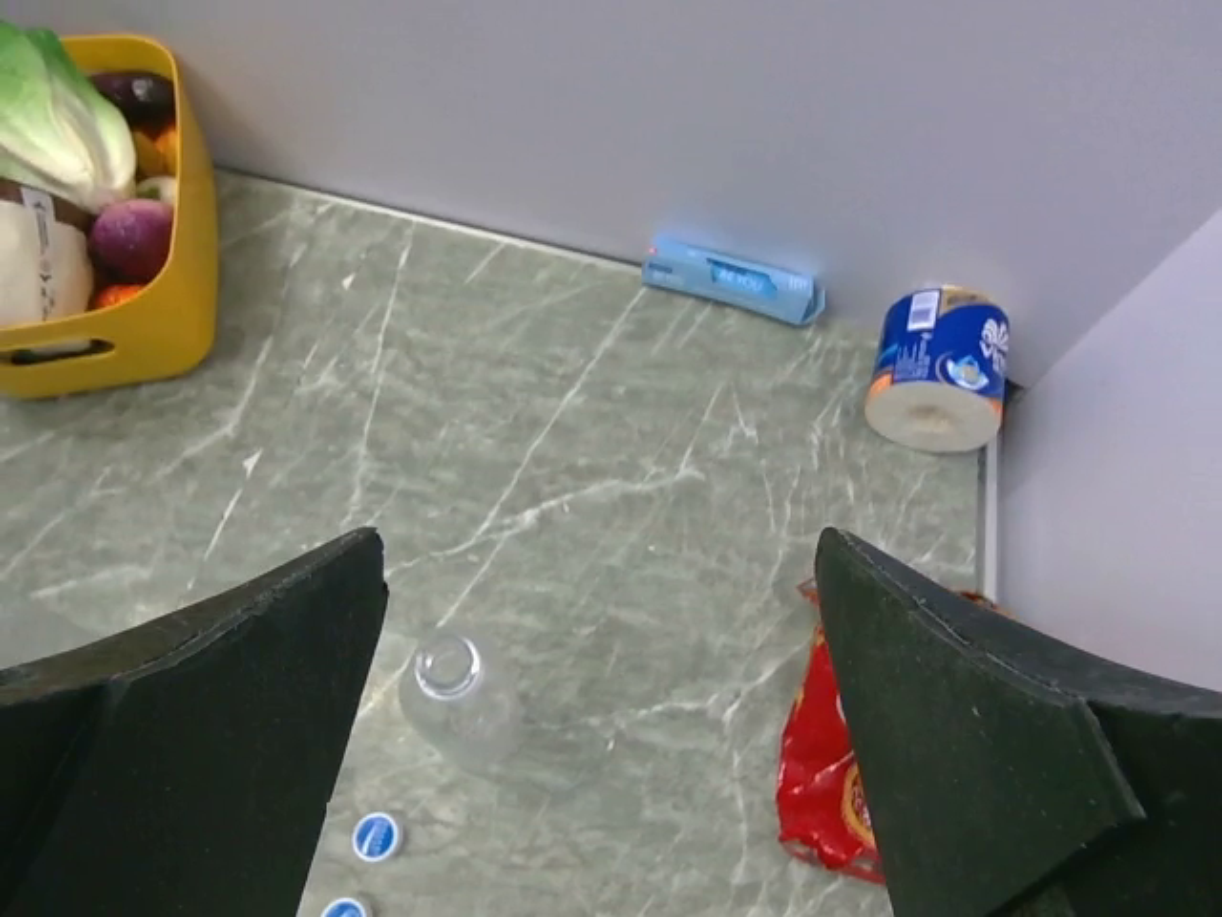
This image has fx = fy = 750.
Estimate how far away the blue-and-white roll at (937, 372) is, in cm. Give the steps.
True span ≈ 13.9 cm
Opposite edges: (930, 451), (945, 288)
Apparent span = √((945 − 930)² + (451 − 288)²) = 164 px
Distance = focal length × true span ÷ apparent span = 750 × 13.9 ÷ 164 = 63.6 cm
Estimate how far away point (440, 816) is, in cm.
50.5
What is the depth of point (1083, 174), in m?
0.516
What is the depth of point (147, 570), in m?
0.565
